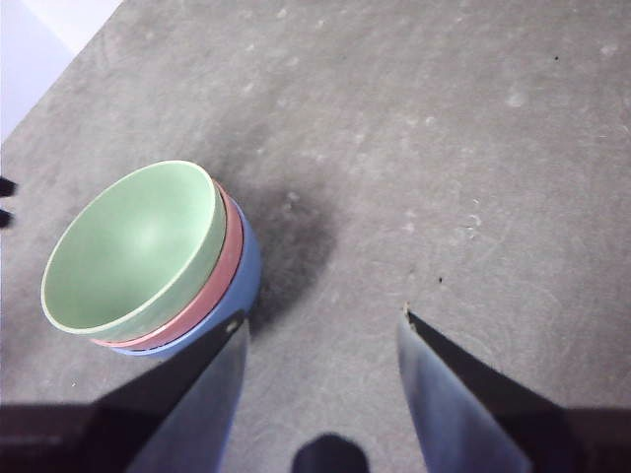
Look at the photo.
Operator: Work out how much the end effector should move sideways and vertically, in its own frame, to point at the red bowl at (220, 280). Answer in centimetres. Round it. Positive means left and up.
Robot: (+7, -7)
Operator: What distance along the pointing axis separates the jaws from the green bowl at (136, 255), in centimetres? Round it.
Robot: 24
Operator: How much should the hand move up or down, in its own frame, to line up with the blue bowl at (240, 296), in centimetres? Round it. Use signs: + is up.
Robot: -9
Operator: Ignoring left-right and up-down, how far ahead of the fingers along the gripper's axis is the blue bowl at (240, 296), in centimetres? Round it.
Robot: 17
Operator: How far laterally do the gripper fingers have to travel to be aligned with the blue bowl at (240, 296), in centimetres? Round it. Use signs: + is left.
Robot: +6
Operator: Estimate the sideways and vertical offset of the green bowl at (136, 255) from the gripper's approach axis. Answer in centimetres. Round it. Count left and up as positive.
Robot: (+16, -9)
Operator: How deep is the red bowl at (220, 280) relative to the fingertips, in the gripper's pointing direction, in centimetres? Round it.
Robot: 16
